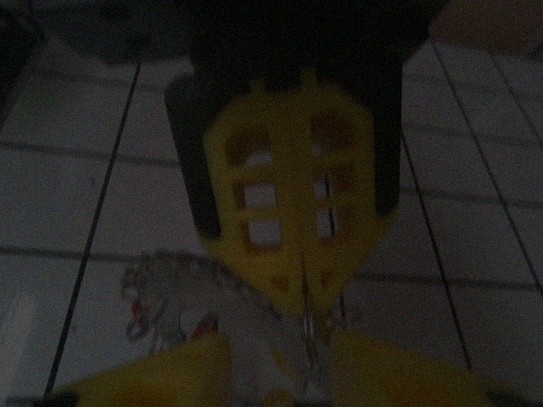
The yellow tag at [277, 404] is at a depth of 26.2 centimetres.
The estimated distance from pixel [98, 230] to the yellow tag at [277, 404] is 18.6 centimetres.
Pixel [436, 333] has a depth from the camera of 31.8 centimetres.
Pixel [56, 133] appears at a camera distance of 35.7 centimetres.
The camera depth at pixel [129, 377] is 7.0 centimetres.
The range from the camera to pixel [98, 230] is 31.1 centimetres.
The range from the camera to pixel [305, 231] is 10.0 centimetres.
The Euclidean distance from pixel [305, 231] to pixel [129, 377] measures 5.1 centimetres.
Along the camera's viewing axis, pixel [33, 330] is 26.0 centimetres out.
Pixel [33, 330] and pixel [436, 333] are 29.7 centimetres apart.
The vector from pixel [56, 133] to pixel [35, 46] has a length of 13.0 centimetres.
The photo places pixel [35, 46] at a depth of 41.6 centimetres.
